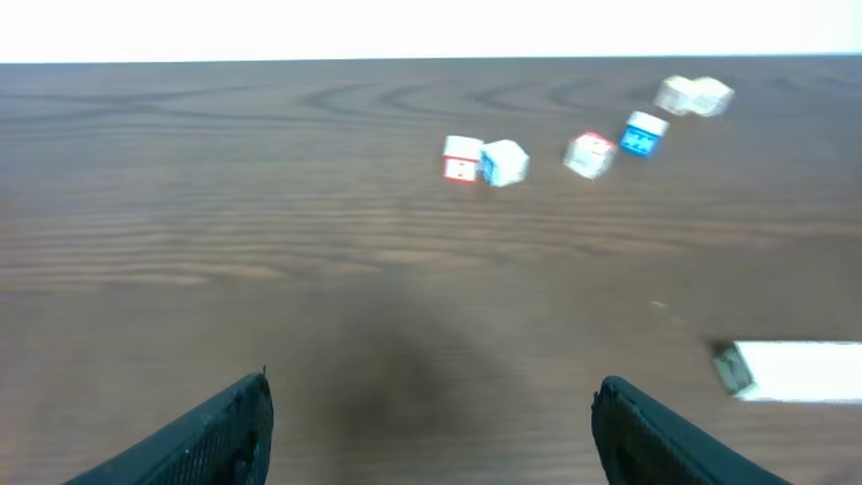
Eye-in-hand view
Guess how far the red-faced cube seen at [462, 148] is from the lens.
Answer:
41.3 cm, roughly.
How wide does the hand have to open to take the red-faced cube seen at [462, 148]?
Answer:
Something like 3.3 cm.
